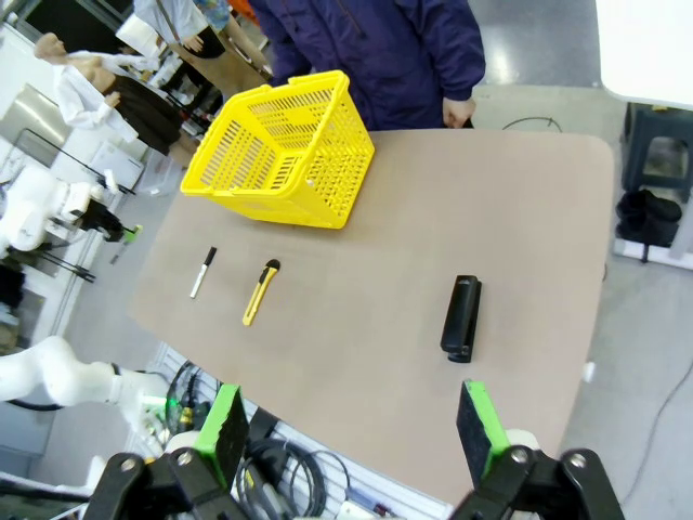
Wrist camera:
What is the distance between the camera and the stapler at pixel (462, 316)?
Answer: 50.0 centimetres
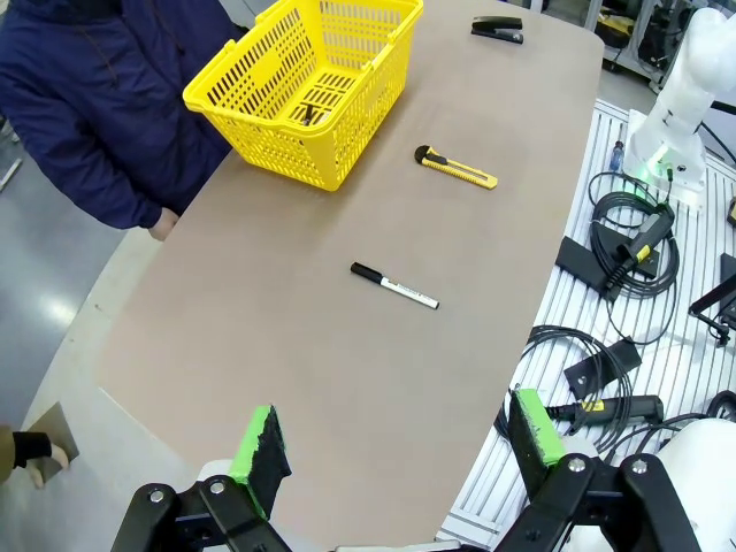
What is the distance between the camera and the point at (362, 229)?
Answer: 63.4 centimetres
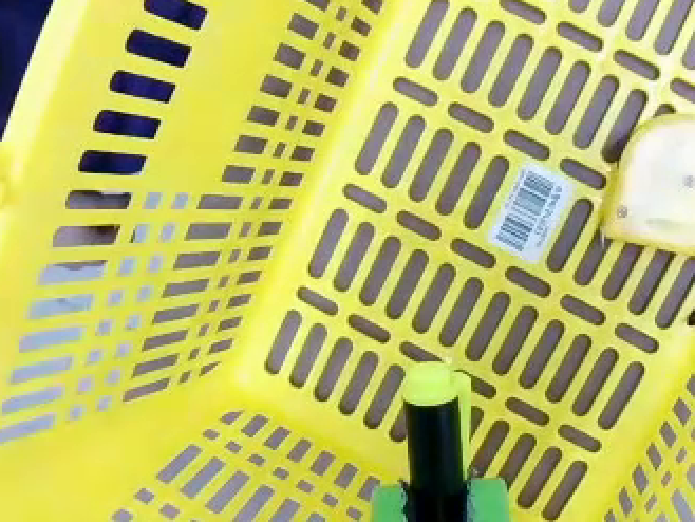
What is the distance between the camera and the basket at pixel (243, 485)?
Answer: 30.7 centimetres
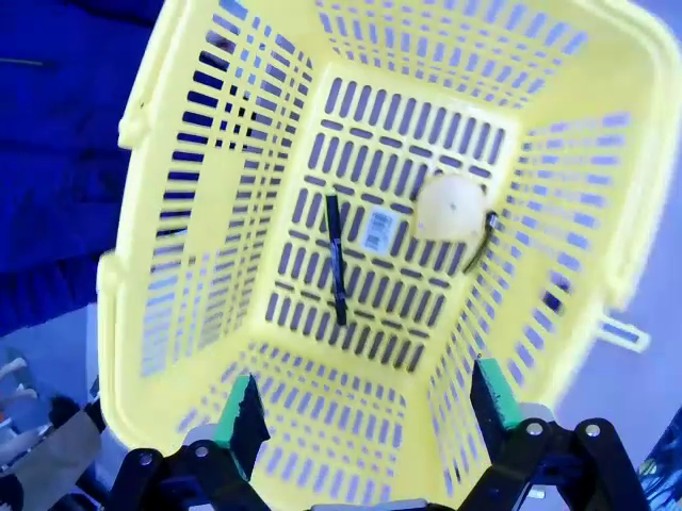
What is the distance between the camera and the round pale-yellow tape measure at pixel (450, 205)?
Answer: 30.6 centimetres
